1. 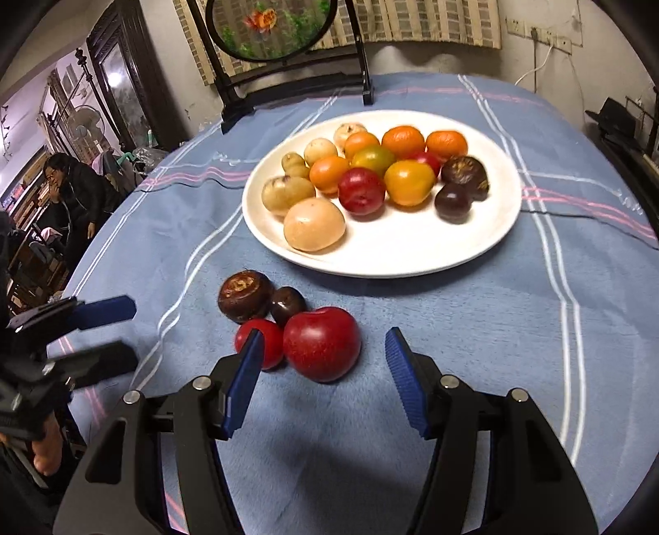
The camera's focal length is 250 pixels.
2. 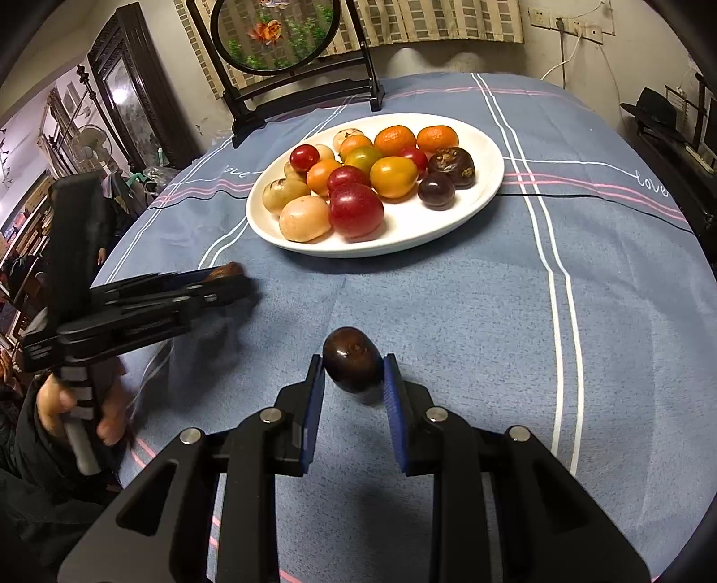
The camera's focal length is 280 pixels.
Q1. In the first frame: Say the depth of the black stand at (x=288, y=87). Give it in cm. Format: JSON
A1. {"answer_cm": 46.6}

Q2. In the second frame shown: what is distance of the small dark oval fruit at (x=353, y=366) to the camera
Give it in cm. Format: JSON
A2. {"answer_cm": 10.8}

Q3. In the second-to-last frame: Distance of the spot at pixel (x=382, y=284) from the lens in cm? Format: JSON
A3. {"answer_cm": 16.5}

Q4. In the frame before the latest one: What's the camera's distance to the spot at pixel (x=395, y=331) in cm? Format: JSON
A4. {"answer_cm": 11.2}

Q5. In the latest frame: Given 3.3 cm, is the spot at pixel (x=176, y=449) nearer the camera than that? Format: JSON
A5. {"answer": false}

